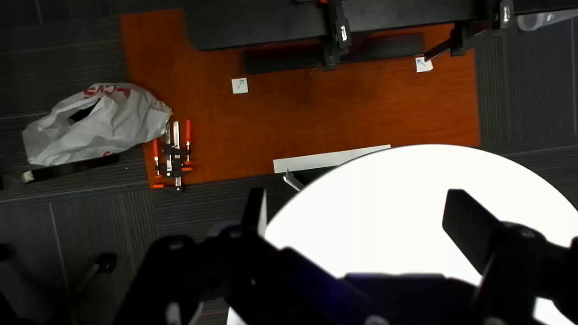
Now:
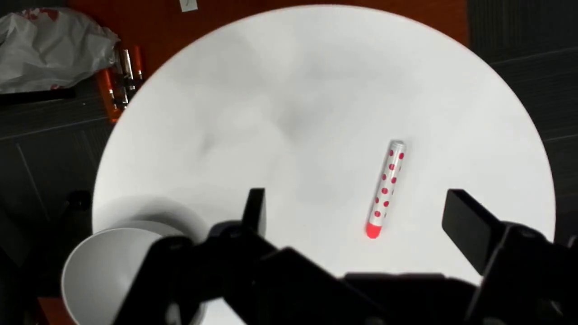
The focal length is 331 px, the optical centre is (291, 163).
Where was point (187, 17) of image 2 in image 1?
[236, 98]
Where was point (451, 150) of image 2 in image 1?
hidden
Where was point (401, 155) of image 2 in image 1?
hidden
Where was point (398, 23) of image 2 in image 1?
[502, 162]
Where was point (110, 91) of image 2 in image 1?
[155, 158]
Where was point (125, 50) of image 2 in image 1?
[176, 122]
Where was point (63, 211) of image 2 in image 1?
[90, 275]
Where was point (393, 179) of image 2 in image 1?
hidden
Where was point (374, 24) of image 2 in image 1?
[484, 161]
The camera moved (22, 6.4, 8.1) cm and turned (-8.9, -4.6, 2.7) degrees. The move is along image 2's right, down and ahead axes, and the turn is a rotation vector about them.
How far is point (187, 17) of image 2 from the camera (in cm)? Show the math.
In image 1: (236, 98)
Lens distortion: small
With the camera's turn undone = (236, 98) rotated by (8.9, 4.6, -2.7) degrees = (257, 46)
Shift in x = 257 - 187 = 70 px
Pixels from centre = 257 - 291 = -34 px
Depth = (focal length * move right - pixels from centre * move ahead) / shift = (331 * 22 - (-34) * 8.1) / 70 = (7282 - (-275.4)) / 70 = 7557.4 / 70 = 108.0 cm
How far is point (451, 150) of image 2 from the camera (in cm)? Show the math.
In image 1: hidden, so can't triangulate
Depth by eye ≈ 39.5 cm
